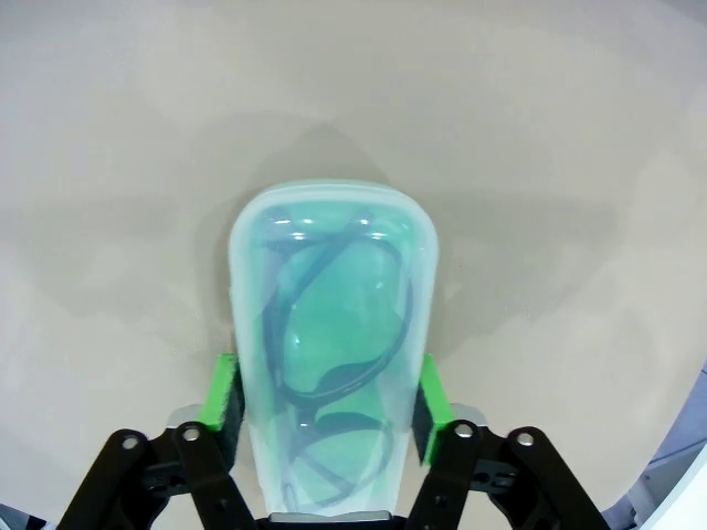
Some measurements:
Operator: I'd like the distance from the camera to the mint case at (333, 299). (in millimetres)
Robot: 116 mm
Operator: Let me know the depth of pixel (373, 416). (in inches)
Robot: 5.1 in
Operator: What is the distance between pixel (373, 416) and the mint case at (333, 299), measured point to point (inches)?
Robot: 1.8 in
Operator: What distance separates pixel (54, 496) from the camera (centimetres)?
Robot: 19.3 cm
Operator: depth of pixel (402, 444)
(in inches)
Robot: 5.4 in
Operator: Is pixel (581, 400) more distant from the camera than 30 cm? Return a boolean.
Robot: False
